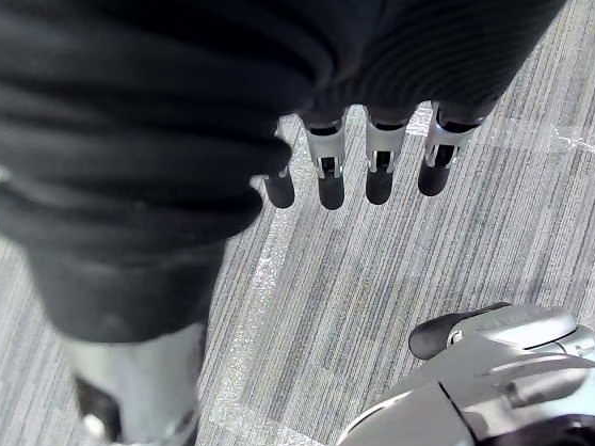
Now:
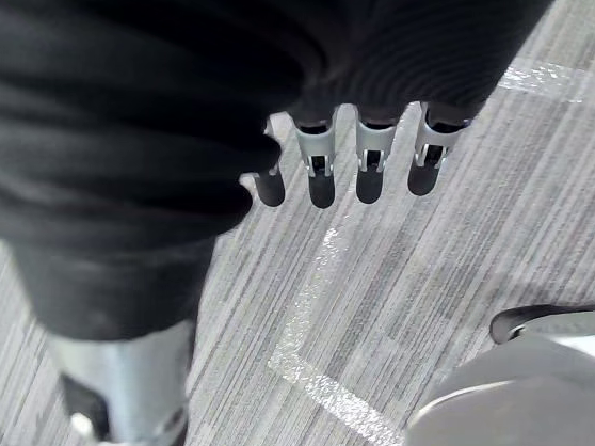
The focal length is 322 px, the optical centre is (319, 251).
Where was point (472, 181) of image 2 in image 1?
[375, 212]
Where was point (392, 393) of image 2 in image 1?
[333, 422]
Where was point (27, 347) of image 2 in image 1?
out of view
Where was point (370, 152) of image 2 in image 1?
on the gripper
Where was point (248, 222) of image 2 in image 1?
hidden
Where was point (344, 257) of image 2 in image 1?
[273, 297]
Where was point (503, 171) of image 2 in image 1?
[398, 201]
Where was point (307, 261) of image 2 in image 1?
[238, 307]
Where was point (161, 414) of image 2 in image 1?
on the gripper
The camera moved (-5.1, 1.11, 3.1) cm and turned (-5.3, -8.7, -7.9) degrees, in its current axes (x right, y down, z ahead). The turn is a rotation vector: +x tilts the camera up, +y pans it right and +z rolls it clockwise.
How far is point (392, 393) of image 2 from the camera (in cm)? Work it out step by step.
Match in image 1: (333, 422)
Lens distortion: small
With the camera's turn undone = (333, 422) rotated by (5.3, 8.7, 7.9) degrees = (360, 391)
Disparity in x = 360 − 392 = -32 px
Pixels from centre = 360 − 319 = 41 px
Depth = (focal length × move right − pixels from centre × move ahead) / disparity = (322 × (-5.1) − 41 × 3.1) / (-32) = (-1642.2 − 127.1) / (-32) = -1769.3 / (-32) = 55.3 cm
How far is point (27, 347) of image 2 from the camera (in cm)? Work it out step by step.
Match in image 1: out of view, so can't triangulate
Depth ≈ 102.0 cm
